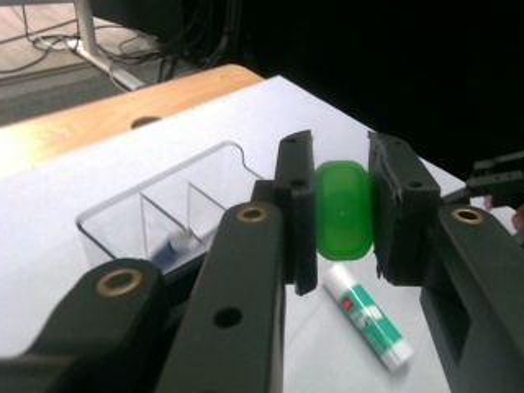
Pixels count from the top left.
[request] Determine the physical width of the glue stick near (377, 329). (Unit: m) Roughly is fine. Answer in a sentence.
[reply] The glue stick near (377, 329) has a width of 0.02 meters.
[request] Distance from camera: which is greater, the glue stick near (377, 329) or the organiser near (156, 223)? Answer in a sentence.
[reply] Of the glue stick near (377, 329) and the organiser near (156, 223), the one sitting further away is the glue stick.
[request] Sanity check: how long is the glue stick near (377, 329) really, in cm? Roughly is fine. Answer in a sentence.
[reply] The physical length of the glue stick near (377, 329) comes to roughly 9 centimeters.
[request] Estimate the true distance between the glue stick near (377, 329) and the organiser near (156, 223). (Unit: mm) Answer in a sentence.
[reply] Between the glue stick near (377, 329) and the organiser near (156, 223), the distance is 189 millimeters.
